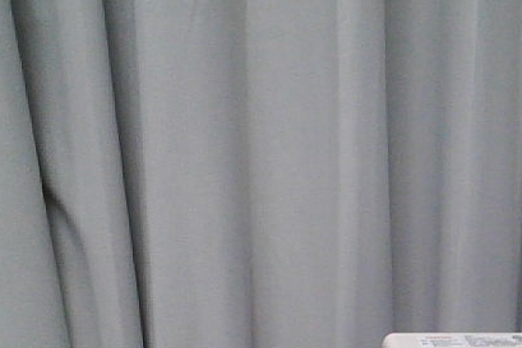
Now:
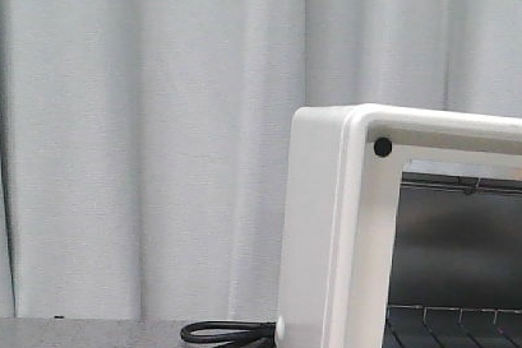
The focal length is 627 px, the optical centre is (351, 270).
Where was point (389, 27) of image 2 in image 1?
[464, 203]
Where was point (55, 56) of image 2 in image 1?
[182, 263]
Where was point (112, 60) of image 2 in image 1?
[228, 259]
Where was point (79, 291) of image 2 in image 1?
out of view
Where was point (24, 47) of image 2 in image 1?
[158, 259]
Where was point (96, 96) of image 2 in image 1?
[216, 289]
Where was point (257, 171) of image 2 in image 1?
[351, 337]
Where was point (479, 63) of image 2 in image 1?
out of view
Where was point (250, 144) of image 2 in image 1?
[345, 316]
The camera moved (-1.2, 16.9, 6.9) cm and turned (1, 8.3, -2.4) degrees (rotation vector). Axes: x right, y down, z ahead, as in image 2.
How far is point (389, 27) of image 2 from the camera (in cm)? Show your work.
Same point in image 1: (464, 203)
Lens distortion: small
Without the rotation = (464, 203) rotated by (-1, -8.3, 2.4) degrees = (374, 218)
Disparity in y = 218 - 27 = 191 px
Pixels from centre = 218 - 270 = -52 px
Depth = (focal length × move down - pixels from centre × move ahead) / disparity = (627 × 16.9 - (-52) × 6.9) / 191 = (10596.3 - (-358.8)) / 191 = 10955.1 / 191 = 57.4 cm
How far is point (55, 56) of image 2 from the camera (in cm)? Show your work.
Same point in image 1: (182, 263)
Lens distortion: small
Without the rotation = (182, 263) rotated by (-1, -8.3, 2.4) degrees = (80, 264)
Disparity in y = 264 - 56 = 208 px
Pixels from centre = 264 - 270 = -6 px
Depth = (focal length × move down - pixels from centre × move ahead) / disparity = (627 × 16.9 - (-6) × 6.9) / 208 = (10596.3 - (-41.4)) / 208 = 10637.7 / 208 = 51.1 cm
